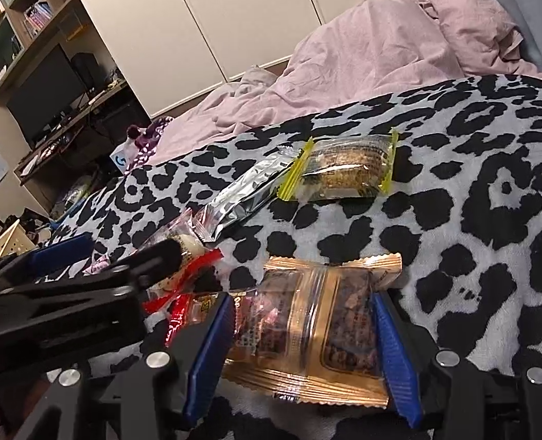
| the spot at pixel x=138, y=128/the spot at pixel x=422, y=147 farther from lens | spot at pixel x=138, y=128 |
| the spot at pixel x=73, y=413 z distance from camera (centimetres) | 5.2 |
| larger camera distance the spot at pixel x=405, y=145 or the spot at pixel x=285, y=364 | spot at pixel x=405, y=145 |
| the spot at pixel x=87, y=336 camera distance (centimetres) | 9.5 |
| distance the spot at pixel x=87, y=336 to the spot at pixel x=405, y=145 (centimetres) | 21.3 |
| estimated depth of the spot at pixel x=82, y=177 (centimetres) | 177.0 |
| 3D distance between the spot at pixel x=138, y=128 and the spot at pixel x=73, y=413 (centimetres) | 149.8 |
